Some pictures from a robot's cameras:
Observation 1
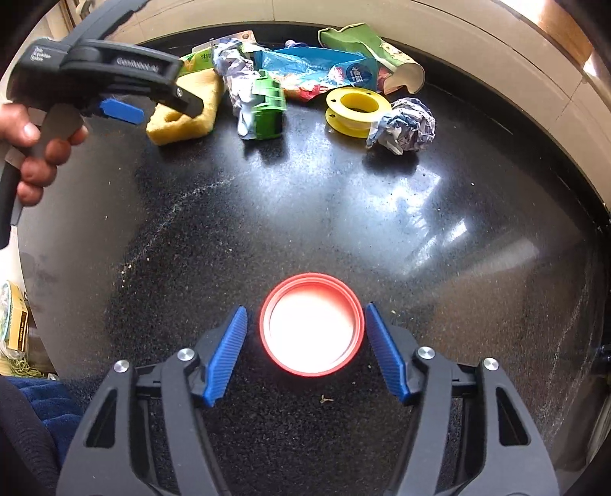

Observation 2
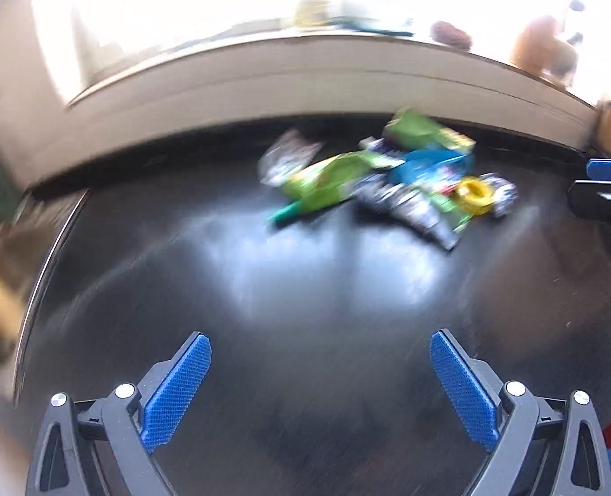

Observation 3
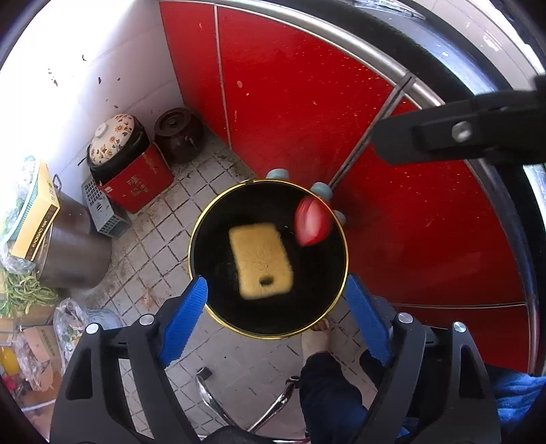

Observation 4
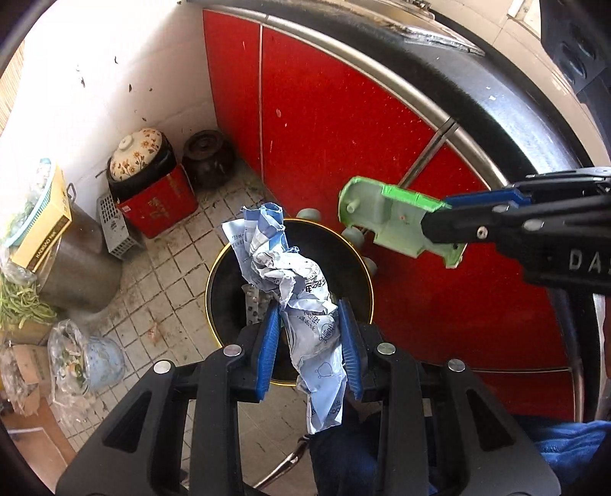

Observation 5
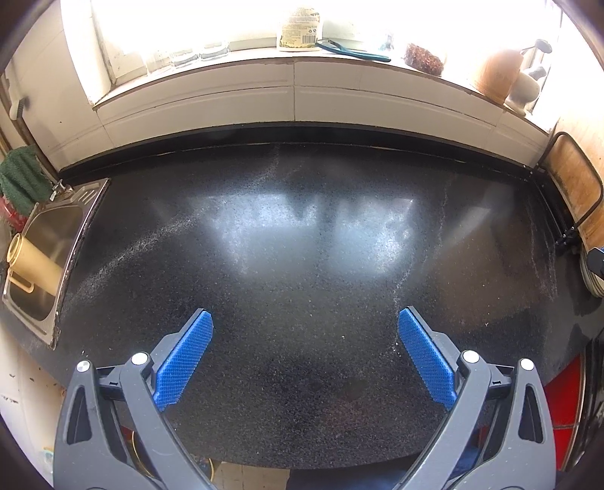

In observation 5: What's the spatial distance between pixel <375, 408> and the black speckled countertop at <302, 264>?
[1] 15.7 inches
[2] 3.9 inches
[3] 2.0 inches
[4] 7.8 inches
4
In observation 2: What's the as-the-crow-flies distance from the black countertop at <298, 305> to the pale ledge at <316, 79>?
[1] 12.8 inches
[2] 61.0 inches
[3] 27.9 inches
1
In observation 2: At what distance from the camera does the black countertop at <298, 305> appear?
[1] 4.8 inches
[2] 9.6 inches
2
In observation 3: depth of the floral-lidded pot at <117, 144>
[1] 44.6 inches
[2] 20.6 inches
2
